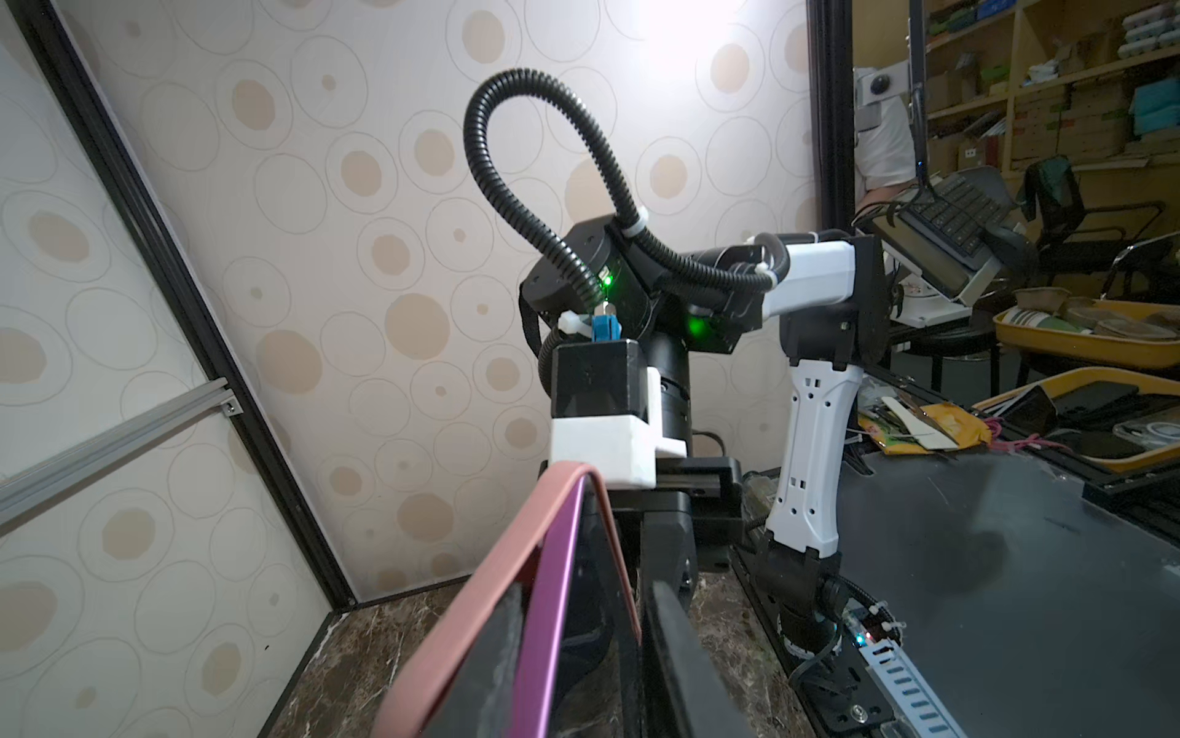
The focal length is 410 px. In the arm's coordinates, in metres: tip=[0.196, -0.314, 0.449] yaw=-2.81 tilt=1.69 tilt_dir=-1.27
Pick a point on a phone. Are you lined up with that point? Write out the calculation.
Phone: pixel (561, 575)
Going straight down, the gripper lands at: (581, 608)
Offset right in the picture ≈ 0.000 m
Offset up in the picture ≈ -0.004 m
Picture right, in the arm's axes = (cos(yaw), sin(yaw)) = (cos(-2.81), sin(-2.81)) = (-0.946, -0.326)
Picture up, in the arm's axes = (-sin(yaw), cos(yaw)) = (0.326, -0.946)
Move = offset right × picture right + offset up × picture up = 0.000 × (-0.946, -0.326) + (-0.004) × (0.326, -0.946) = (-0.001, 0.004) m
Goal = tip + move = (0.196, -0.314) + (-0.001, 0.004) = (0.195, -0.310) m
Length of the move = √((-0.001)² + 0.004²) = 0.004 m
Lined up (within 0.02 m)? 0.004 < 0.02, so yes
